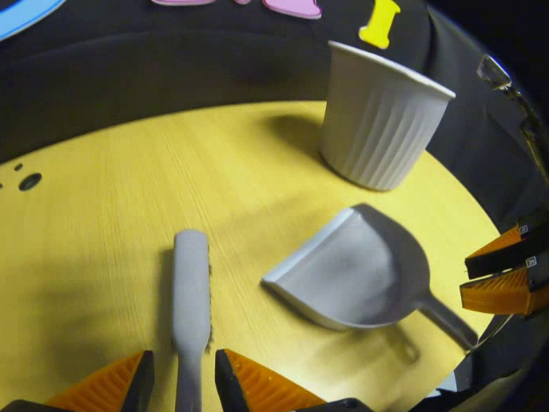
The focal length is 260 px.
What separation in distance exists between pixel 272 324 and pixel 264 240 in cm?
12.4

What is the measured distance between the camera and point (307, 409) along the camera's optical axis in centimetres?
6.7

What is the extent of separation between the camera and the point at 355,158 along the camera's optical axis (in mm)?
420

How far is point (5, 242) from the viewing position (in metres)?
0.214

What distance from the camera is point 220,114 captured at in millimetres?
566

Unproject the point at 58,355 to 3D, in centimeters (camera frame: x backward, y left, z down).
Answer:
(-14.9, 21.2, 17.8)

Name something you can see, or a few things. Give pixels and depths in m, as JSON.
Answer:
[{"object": "trash", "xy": [32, 181], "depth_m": 0.311}, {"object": "dustpan", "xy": [352, 275], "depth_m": 0.322}, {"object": "small broom", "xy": [190, 299], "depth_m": 0.188}, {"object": "desktop", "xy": [56, 283], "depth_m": 0.206}, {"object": "garbage bin", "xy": [379, 127], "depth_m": 0.356}]

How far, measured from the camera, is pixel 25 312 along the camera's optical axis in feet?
0.539

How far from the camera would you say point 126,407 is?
0.180ft

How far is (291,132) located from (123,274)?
18.79 inches

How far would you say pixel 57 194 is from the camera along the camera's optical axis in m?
0.305

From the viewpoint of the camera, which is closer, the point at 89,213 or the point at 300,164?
the point at 89,213

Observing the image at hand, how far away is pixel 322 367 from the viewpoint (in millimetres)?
229

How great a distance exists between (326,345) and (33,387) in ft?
1.119

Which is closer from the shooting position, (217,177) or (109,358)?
(109,358)

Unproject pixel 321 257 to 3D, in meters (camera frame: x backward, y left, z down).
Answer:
(-0.331, -0.065, 0.073)

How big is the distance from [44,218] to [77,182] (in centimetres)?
9.6

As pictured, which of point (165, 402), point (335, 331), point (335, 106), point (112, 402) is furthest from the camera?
point (335, 106)
